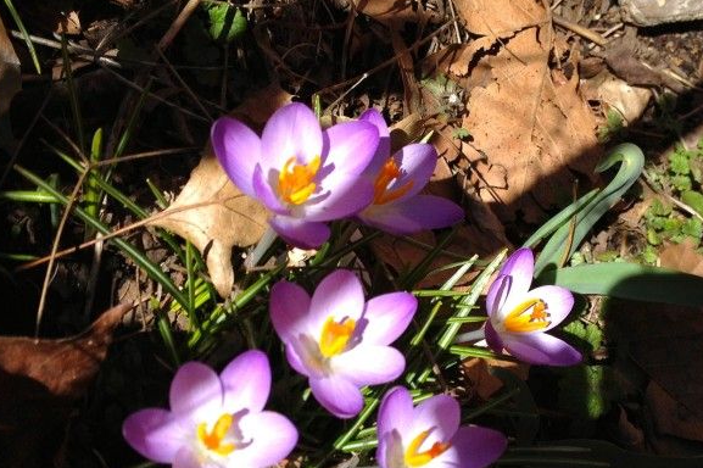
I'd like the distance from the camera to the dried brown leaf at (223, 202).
about 39.6 centimetres
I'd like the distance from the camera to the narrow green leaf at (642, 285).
about 41.6 centimetres
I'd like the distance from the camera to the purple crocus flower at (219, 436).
about 33.5 centimetres
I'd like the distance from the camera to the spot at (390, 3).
about 50.3 centimetres
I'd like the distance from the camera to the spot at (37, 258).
about 39.2 centimetres
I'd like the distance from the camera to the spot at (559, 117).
about 52.1 centimetres
